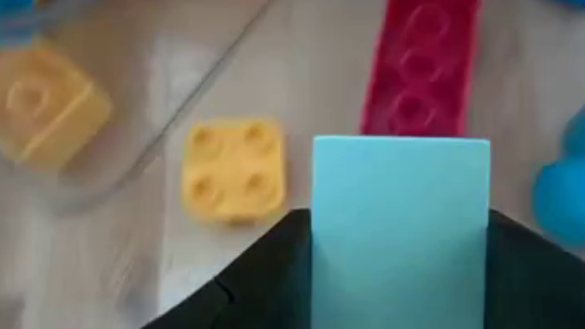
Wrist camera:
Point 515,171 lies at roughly 178 mm from the camera.
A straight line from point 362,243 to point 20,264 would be 139 mm long.
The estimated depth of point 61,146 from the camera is 184 mm.
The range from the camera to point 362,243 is 95 mm.
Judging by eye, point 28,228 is 190 mm from the camera.
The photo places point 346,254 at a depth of 95 mm.
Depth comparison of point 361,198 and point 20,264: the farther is point 20,264.
